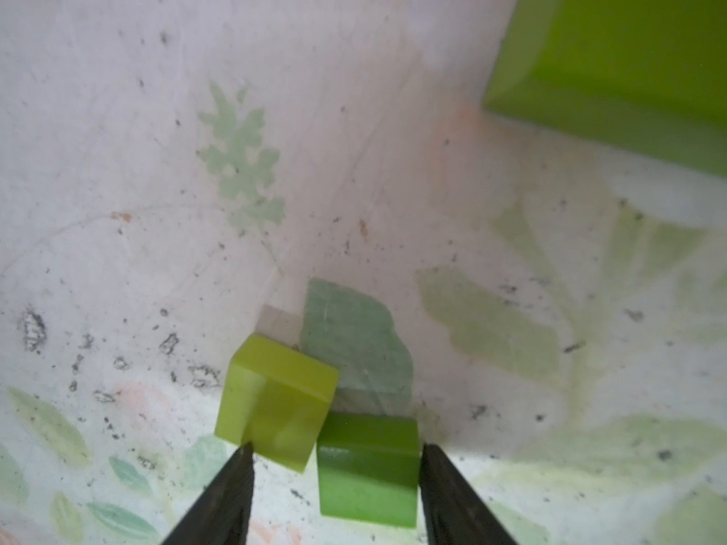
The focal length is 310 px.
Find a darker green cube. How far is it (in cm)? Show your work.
Location: (367, 467)
Opposite edges: (318, 466), (419, 473)
Span in the image = sqrt((419 - 318)**2 + (473 - 466)**2) = 101 px
Actual span ~ 2.9 cm
Distance = focal length * actual span / span in the image = 310 * 2.9 / 101 = 8.9 cm
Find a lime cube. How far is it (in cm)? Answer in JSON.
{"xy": [278, 401], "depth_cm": 8.6}
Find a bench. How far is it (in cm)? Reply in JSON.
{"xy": [99, 189], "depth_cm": 9.1}
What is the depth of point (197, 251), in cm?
9.2
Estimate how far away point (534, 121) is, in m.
0.066
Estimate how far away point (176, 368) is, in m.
0.109
